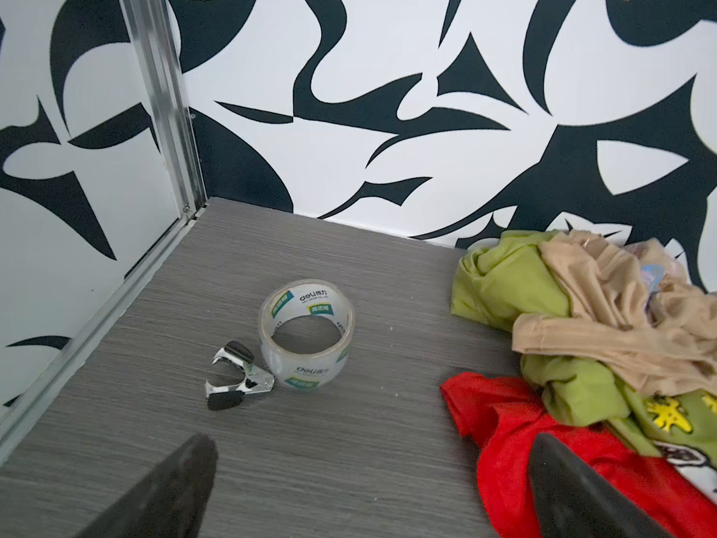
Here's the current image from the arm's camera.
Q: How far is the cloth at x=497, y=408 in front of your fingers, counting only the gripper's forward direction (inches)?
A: about 4.8 in
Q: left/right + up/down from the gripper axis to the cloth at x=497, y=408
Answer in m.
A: 0.105 m to the right, 0.121 m down
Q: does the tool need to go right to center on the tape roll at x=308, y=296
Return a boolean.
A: false
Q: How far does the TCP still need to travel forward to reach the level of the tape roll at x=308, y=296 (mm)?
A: about 229 mm
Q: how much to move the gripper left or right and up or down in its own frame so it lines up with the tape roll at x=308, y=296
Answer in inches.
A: 2.3 in to the left, 3.5 in down
